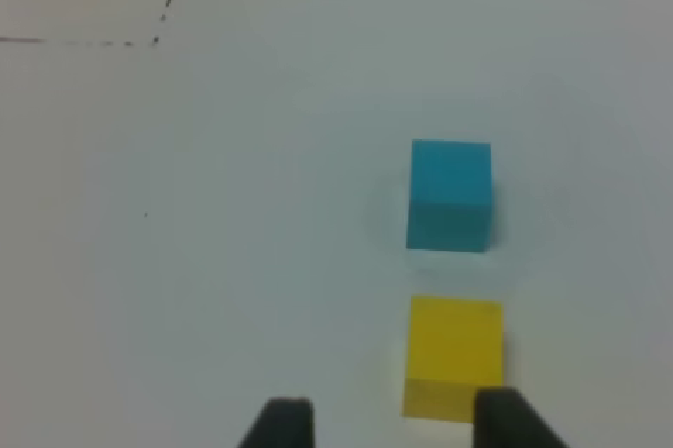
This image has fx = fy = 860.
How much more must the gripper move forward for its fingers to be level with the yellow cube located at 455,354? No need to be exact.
8 in
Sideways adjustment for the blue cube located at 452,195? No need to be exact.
right by 2 in
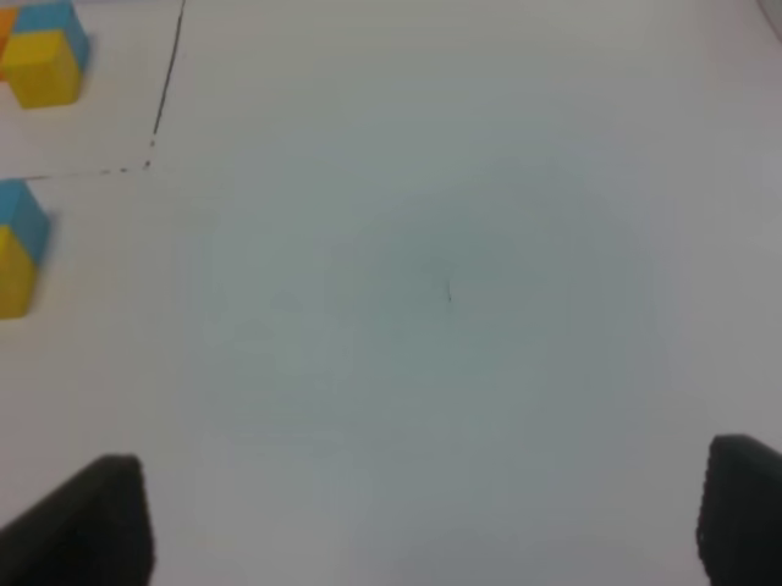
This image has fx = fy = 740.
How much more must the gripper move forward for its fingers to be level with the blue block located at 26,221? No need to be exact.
13 in
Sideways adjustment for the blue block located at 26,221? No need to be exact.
left by 8 in
